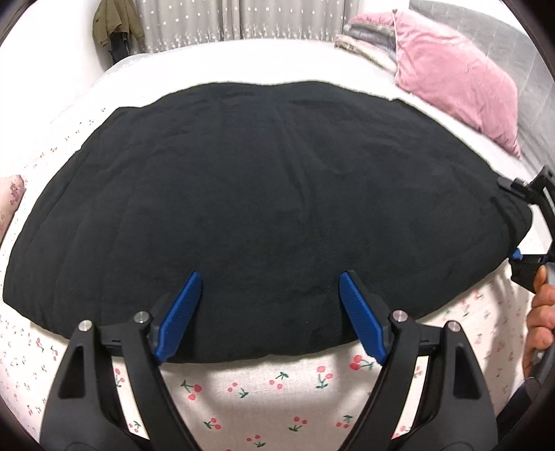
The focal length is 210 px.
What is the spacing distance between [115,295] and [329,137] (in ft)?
0.74

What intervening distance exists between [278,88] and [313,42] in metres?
1.15

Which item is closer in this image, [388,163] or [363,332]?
[363,332]

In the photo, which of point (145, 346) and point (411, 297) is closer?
point (145, 346)

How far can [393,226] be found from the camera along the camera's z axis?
0.14 metres

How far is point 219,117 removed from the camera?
0.22 meters

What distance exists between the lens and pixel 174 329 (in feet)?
0.24

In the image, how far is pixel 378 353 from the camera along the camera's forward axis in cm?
5.7

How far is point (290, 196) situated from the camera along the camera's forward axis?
0.490ft

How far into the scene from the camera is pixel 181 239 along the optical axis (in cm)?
12.9

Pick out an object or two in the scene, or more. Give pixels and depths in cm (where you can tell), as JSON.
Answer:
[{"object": "pink pillow", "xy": [454, 80]}, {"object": "large black garment", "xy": [263, 194], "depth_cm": 15.1}, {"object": "cherry-print bedsheet", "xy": [263, 385], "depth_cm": 9.3}, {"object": "olive jacket", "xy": [116, 24]}]

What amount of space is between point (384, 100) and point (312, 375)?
407 millimetres

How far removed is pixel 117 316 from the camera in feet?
0.32

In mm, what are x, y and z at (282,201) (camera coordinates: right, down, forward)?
(9, -13, 147)

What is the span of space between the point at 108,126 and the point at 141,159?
175 millimetres

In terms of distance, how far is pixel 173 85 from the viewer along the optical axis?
1.405 ft

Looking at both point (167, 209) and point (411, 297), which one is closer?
point (411, 297)

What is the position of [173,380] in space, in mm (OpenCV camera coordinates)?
(-56, 94, 89)
